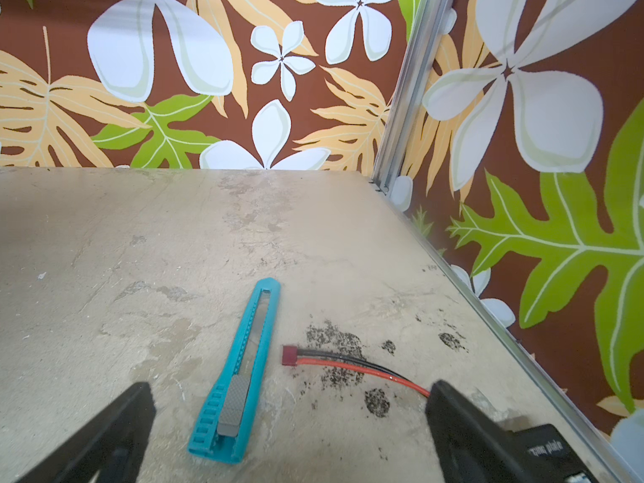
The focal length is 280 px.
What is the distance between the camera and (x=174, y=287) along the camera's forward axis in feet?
0.83

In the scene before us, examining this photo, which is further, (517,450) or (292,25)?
(292,25)

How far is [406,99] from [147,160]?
1.430 ft

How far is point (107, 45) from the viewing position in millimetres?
336

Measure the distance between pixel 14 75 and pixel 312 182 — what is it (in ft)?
1.40

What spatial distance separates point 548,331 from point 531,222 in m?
0.11

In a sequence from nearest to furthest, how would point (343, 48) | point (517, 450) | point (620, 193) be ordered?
point (517, 450)
point (620, 193)
point (343, 48)

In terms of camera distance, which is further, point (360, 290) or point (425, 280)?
point (425, 280)

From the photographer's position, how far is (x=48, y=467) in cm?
5.5

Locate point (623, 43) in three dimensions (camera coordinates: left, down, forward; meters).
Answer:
(-0.236, -0.147, 0.254)

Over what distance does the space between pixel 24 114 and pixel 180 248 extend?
1.035 feet

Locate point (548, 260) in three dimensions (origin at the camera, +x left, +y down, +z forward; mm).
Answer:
(-226, 18, 316)

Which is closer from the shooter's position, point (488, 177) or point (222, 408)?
point (222, 408)

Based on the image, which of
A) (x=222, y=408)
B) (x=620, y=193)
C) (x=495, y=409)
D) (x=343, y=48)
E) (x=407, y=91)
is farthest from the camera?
(x=407, y=91)

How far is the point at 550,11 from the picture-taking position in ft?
0.99

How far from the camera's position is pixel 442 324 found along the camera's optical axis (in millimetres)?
284

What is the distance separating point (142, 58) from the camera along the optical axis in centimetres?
35.5

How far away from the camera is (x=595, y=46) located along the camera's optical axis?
0.27 m

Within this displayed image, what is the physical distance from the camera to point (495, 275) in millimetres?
377

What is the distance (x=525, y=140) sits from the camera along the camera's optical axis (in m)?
0.33

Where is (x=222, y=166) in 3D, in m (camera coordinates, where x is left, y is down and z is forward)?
(0.175, -0.121, 0.473)

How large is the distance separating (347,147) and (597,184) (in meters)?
0.34

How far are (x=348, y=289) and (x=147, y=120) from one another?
37.7cm
